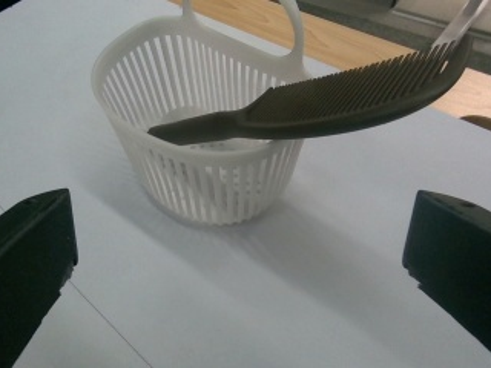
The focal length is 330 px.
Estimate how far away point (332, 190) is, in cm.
25.1
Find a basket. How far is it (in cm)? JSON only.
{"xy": [175, 72], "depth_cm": 26.5}
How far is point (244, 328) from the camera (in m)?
0.20
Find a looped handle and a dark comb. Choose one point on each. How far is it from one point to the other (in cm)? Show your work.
Looped handle: pixel (295, 55), depth ≈ 18.5 cm
Dark comb: pixel (347, 101), depth ≈ 13.9 cm
Difference in the image plane ≈ 3.8 cm
Depth difference = 18.5 − 13.9 = 4.6 cm
Distance = √(difference in the image plane² + depth difference²) = √(3.8² + 4.6²) = 6.0 cm
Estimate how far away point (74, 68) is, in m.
0.36
